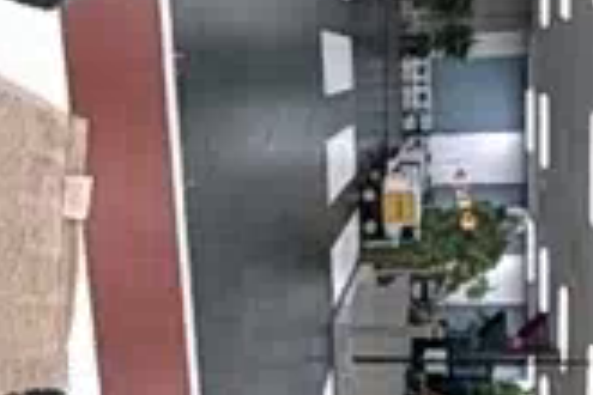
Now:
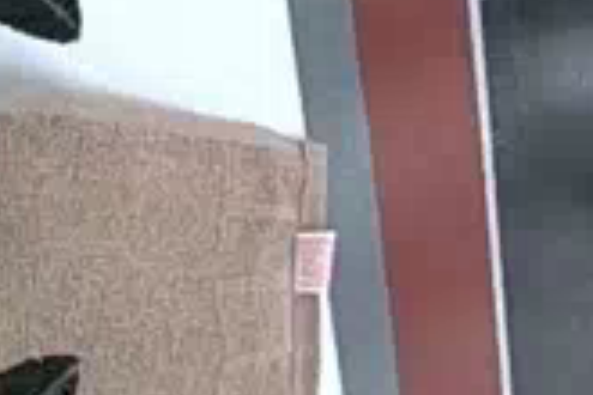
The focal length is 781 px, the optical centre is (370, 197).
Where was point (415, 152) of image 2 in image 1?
[110, 197]
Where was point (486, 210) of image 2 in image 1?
[179, 257]
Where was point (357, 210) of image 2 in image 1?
hidden
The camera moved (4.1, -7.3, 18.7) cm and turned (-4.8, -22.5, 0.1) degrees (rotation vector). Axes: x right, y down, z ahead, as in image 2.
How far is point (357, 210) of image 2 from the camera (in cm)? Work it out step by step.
Match in image 1: hidden, so can't triangulate
Depth ≈ 204.8 cm
